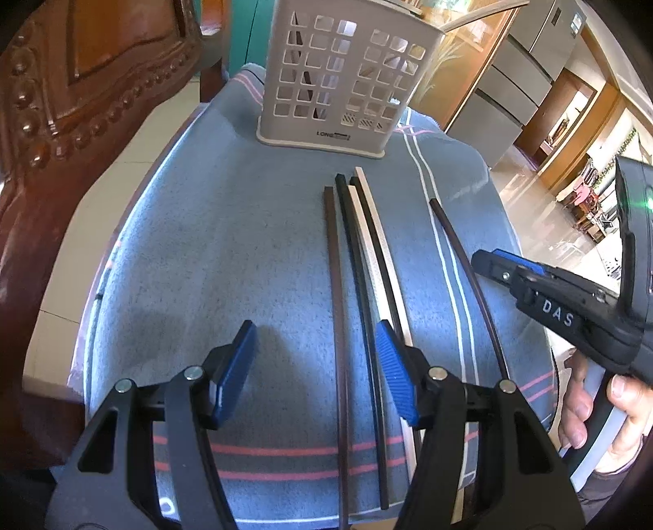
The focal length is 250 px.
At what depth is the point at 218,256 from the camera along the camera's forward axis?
143mm

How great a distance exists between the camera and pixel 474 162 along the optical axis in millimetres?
268

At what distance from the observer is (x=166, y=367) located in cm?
10.1

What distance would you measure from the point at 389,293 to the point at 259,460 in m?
0.12

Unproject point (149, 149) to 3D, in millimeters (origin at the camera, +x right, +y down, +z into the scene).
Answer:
(-672, -457, 768)

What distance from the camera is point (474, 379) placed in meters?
0.14

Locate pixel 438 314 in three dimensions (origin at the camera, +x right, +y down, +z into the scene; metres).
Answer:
(0.085, 0.036, 0.158)

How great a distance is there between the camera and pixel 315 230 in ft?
0.56

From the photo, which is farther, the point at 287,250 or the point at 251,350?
the point at 287,250

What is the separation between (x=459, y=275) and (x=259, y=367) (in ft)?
0.55

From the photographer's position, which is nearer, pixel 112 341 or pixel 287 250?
pixel 112 341

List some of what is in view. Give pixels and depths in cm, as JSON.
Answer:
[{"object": "blue-grey cloth", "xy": [203, 265], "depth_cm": 13.6}]

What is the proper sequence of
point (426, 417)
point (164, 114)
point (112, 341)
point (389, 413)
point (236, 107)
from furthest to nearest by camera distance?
point (164, 114) → point (236, 107) → point (389, 413) → point (112, 341) → point (426, 417)

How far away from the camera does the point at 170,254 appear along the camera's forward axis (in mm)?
128

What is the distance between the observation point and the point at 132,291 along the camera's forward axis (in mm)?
104

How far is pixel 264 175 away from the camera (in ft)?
0.62

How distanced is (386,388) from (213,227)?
0.14m

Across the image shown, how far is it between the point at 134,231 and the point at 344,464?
0.563ft
